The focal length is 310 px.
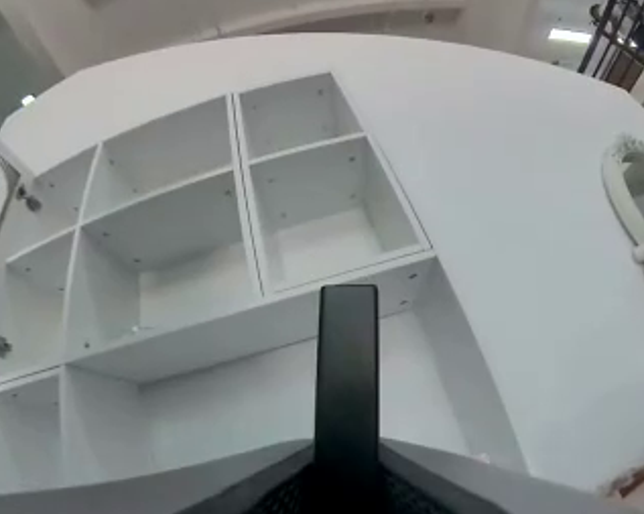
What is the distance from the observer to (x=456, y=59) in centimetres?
130.3

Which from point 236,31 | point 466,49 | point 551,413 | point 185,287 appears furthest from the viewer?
point 236,31

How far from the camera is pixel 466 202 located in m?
0.843

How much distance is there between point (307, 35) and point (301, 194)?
134.1cm

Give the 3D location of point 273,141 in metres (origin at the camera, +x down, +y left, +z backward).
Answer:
(-0.363, 0.154, -0.942)

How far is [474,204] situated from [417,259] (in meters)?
0.483

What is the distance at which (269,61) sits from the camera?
4.540ft

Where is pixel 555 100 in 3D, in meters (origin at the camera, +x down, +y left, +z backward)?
(-0.738, -1.034, -1.108)

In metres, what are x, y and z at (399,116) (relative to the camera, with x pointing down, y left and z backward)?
(-0.518, -0.275, -1.065)

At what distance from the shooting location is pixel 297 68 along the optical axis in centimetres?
131.7

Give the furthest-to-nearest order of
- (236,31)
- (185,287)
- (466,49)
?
(236,31) → (466,49) → (185,287)

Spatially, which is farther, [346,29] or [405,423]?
[346,29]

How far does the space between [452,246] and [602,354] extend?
0.493 m

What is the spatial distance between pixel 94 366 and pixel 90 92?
1844 mm

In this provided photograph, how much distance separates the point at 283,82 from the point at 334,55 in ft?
2.536

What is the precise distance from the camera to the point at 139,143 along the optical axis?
0.825m

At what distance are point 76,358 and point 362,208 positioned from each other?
2.451 ft

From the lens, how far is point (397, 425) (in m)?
0.572

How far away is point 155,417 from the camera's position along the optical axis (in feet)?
2.082

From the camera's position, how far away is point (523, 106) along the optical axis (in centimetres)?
108.1

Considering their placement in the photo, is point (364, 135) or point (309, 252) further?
point (309, 252)

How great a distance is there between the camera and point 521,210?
81.4 cm
